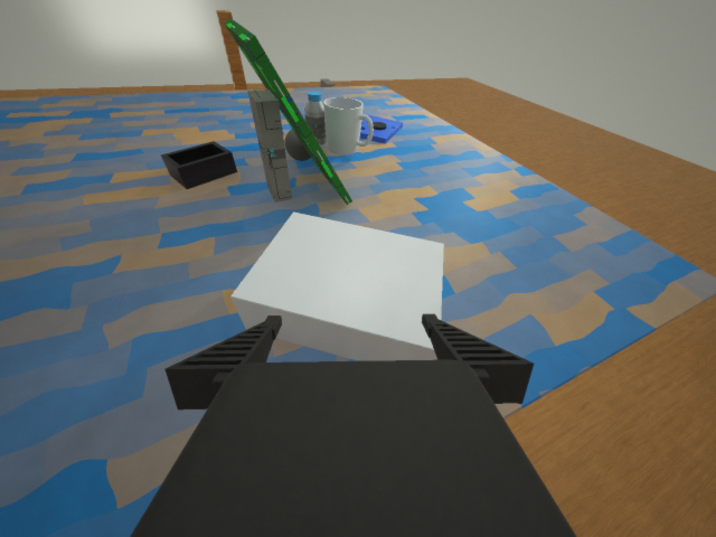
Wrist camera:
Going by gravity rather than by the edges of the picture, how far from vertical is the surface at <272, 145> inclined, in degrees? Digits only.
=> 0
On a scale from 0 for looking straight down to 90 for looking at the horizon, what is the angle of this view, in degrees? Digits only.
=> 43
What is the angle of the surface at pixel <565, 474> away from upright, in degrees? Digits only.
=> 90
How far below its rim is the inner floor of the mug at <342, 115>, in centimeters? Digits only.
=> 10
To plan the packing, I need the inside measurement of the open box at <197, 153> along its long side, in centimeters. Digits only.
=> 9
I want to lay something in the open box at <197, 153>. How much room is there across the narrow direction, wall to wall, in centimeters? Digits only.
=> 5
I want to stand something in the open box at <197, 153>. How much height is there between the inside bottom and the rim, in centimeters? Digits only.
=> 3
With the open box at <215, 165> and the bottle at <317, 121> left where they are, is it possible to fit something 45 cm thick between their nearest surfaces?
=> No
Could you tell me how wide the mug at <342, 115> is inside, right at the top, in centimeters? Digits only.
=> 8
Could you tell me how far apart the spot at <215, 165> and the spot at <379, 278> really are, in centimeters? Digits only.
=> 42
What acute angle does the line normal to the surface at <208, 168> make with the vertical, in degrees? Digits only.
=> 90
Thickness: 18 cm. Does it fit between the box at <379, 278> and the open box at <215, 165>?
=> Yes
